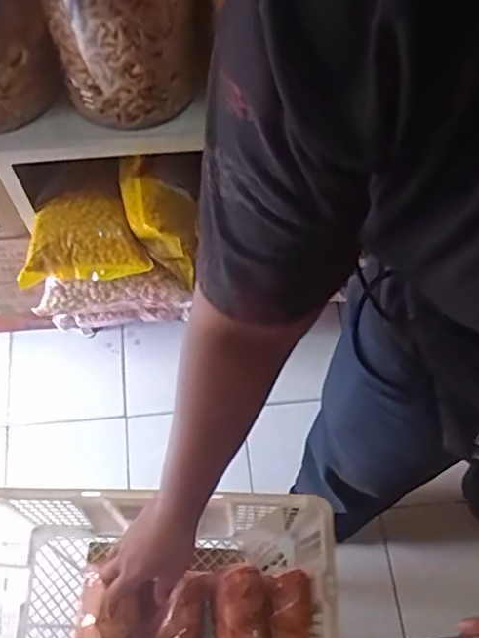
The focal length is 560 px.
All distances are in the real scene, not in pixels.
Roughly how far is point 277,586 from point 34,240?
0.761 meters

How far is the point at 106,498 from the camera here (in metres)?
0.703

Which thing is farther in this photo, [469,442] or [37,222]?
[37,222]

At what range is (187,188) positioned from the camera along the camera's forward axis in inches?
42.67

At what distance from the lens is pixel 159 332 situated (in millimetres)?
1510

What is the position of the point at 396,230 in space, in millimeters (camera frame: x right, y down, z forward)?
(78, -41, 294)

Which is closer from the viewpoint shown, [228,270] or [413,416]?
[228,270]

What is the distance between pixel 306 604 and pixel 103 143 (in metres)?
0.789

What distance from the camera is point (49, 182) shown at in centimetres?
107.1

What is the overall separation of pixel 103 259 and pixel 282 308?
2.520 feet

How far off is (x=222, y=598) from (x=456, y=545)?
0.775 m

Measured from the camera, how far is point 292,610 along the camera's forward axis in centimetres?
68.1

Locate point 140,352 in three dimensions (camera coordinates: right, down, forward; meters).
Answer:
(-0.262, 0.096, 1.477)

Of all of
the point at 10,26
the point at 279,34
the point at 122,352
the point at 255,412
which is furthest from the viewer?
the point at 122,352

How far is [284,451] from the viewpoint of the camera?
1.210 meters

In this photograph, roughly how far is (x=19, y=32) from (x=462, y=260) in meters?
1.029

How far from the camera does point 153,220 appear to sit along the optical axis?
1.036m

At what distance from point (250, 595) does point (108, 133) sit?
30.33 inches

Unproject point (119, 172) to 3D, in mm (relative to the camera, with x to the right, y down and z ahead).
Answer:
(-226, -264, 1102)

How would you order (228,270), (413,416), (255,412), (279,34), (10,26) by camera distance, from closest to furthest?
(279,34) → (228,270) → (255,412) → (413,416) → (10,26)

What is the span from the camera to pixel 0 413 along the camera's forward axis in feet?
5.407

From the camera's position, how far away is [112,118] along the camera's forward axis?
3.303 ft

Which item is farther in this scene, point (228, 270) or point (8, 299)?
point (8, 299)
